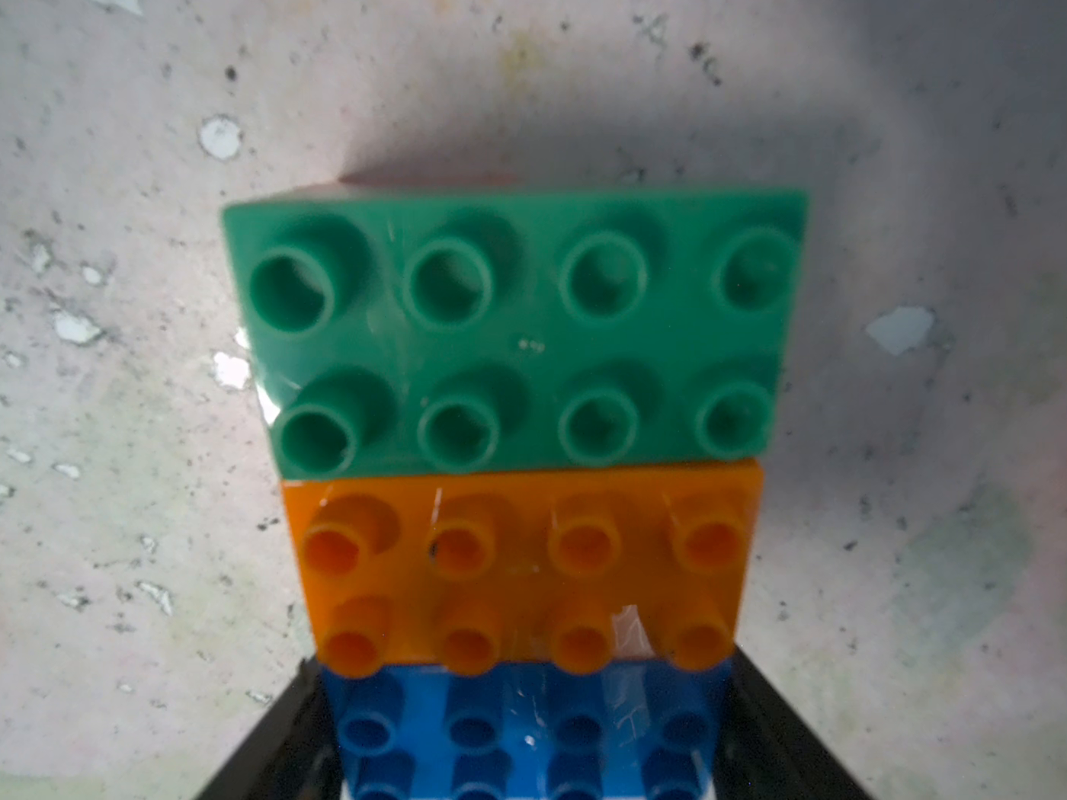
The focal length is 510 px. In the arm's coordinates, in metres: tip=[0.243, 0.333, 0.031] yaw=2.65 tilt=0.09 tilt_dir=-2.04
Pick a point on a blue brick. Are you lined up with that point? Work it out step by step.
Blue brick: at (527, 732)
Where the gripper would land: (514, 657)
Offset right in the picture ≈ 0.002 m
Offset up in the picture ≈ 0.000 m
Picture right, in the arm's axes = (cos(yaw), sin(yaw)) = (cos(2.65), sin(2.65)) = (-0.882, 0.472)
Picture up, in the arm's axes = (-sin(yaw), cos(yaw)) = (-0.472, -0.882)
Move = offset right · picture right + offset up · picture up = 0.002 · (-0.882, 0.472) + 0.000 · (-0.472, -0.882) = (-0.002, 0.001) m
Target = tip + move = (0.243, 0.333) + (-0.002, 0.001) = (0.241, 0.334) m
Length of the move = √((-0.002)² + 0.001²) = 0.002 m
Lined up (within 0.02 m)? 0.002 < 0.02, so yes
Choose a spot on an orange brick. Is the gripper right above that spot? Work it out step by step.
Orange brick: at (521, 566)
Where the gripper would land: (514, 657)
Offset right in the picture ≈ 0.001 m
Offset up in the picture ≈ 0.031 m
Picture right, in the arm's axes = (cos(yaw), sin(yaw)) = (cos(2.65), sin(2.65)) = (-0.882, 0.472)
Picture up, in the arm's axes = (-sin(yaw), cos(yaw)) = (-0.472, -0.882)
Move = offset right · picture right + offset up · picture up = 0.001 · (-0.882, 0.472) + 0.031 · (-0.472, -0.882) = (-0.016, -0.027) m
Target = tip + move = (0.243, 0.333) + (-0.016, -0.027) = (0.227, 0.306) m
Length of the move = √((-0.016)² + (-0.027)²) = 0.031 m
Lined up (within 0.02 m)? 0.031 ≥ 0.02, so no
